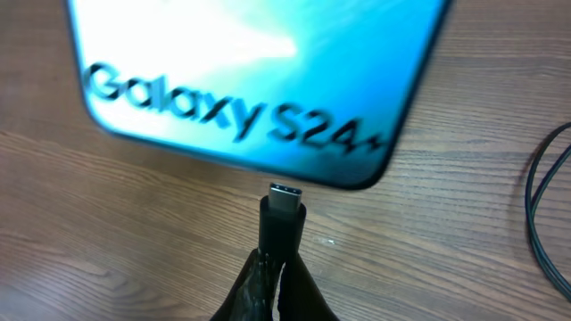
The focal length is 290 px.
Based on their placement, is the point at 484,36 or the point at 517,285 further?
the point at 484,36

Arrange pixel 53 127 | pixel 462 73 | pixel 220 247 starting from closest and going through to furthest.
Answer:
pixel 462 73 → pixel 220 247 → pixel 53 127

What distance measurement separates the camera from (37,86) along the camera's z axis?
0.555 metres

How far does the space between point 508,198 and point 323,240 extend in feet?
0.653

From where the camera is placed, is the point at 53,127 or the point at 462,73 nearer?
the point at 462,73

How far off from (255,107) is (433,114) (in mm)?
329

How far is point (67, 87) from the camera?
0.529 metres

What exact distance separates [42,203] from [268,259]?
0.583 metres

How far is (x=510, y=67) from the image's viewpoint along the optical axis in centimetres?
31.8

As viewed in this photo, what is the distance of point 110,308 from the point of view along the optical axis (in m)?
0.414

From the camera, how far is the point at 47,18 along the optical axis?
585 mm

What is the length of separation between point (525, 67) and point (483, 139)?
9.2 cm

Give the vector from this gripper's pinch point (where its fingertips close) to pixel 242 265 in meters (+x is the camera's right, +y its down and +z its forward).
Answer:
(-0.052, 0.100, 0.273)

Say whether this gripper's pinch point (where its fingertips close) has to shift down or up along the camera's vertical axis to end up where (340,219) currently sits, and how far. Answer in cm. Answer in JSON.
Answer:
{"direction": "down", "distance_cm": 3.7}

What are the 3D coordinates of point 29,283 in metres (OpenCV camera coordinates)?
(-0.414, 0.203, 0.469)

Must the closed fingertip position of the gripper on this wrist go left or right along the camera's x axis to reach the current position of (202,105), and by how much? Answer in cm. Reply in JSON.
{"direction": "left", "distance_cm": 1.7}

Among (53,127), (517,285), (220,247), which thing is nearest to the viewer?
(517,285)

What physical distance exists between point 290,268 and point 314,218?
280mm

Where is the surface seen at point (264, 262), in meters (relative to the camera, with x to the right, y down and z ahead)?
(-0.005, 0.029, 0.081)

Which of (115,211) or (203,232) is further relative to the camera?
(115,211)

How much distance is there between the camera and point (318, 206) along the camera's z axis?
35.3 centimetres

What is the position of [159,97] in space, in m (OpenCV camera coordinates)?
(-0.027, -0.014, 0.064)

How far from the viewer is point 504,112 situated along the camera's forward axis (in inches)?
12.27

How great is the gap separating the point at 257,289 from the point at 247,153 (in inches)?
1.22

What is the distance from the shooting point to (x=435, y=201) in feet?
1.036

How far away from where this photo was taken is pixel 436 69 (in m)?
0.341

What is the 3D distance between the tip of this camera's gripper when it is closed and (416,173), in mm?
278
